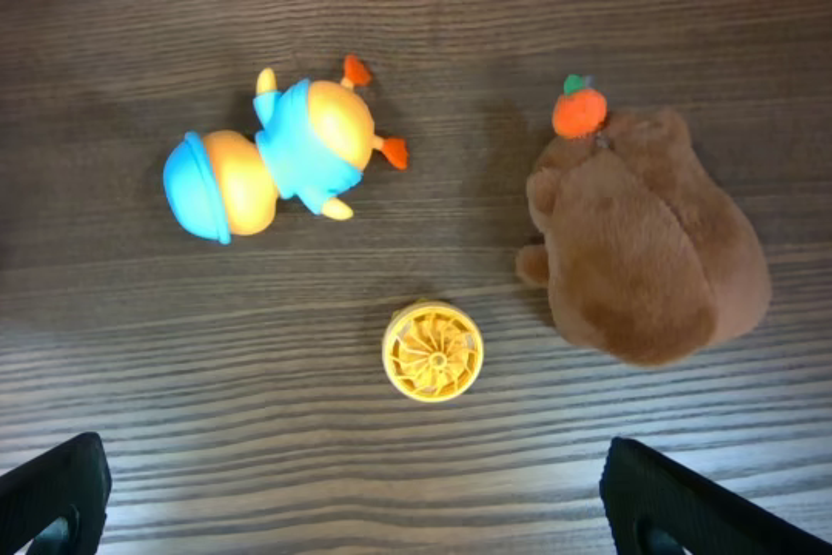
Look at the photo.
Need the farther of the yellow disc and the brown plush from the camera. Between the yellow disc and the brown plush, the more distant from the lens is the yellow disc.
Before I do anything, I need to know how wide the yellow disc is. (in millimetres) A grasp on the yellow disc requires a jaw opening of about 51 mm.
Checking: how far is the blue-and-orange duck toy from my camera right now, in millimetres? The blue-and-orange duck toy is at a depth of 225 mm.
